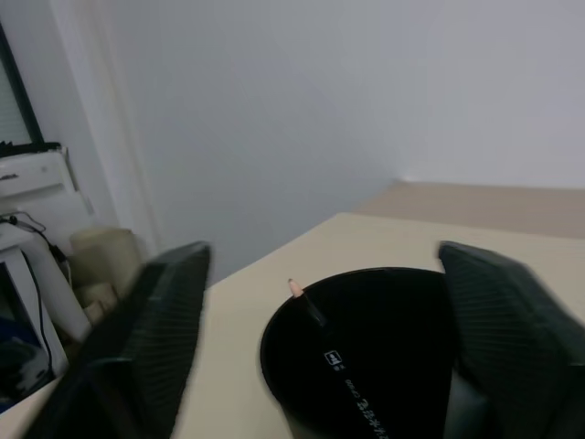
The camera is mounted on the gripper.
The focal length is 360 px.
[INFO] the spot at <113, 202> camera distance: 1.183m
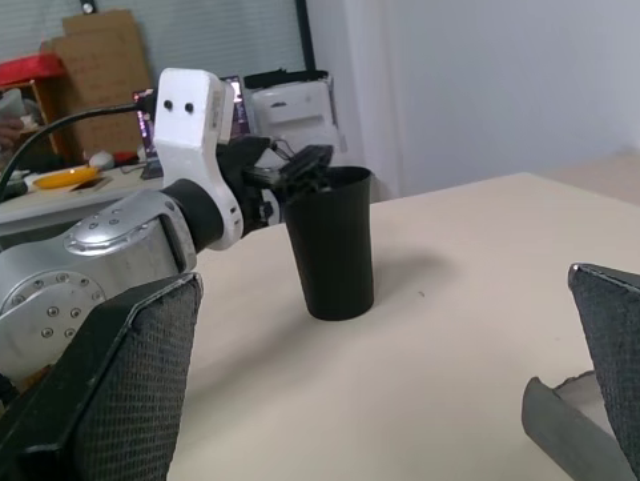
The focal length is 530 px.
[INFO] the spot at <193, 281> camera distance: 0.099m
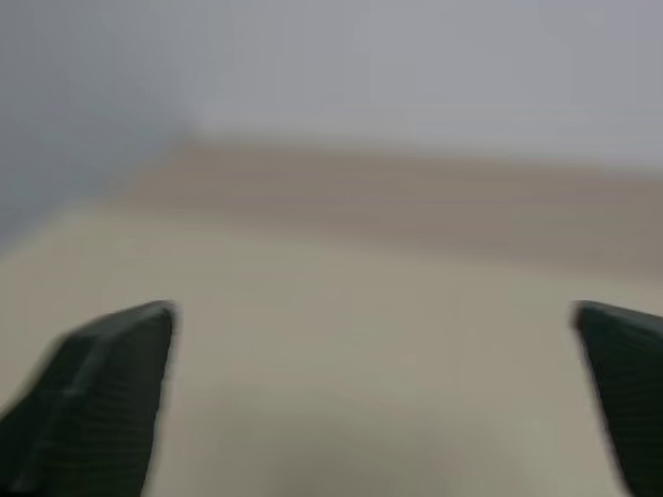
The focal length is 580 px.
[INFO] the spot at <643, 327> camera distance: 0.082m
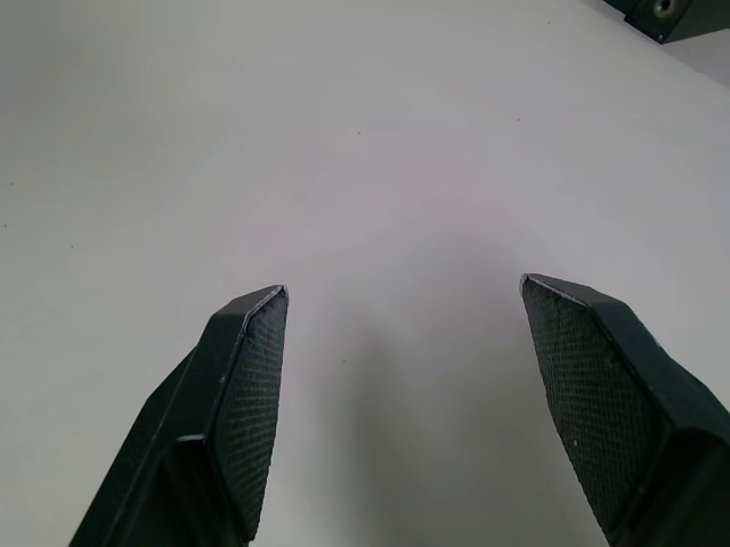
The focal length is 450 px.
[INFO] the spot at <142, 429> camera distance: 0.059m
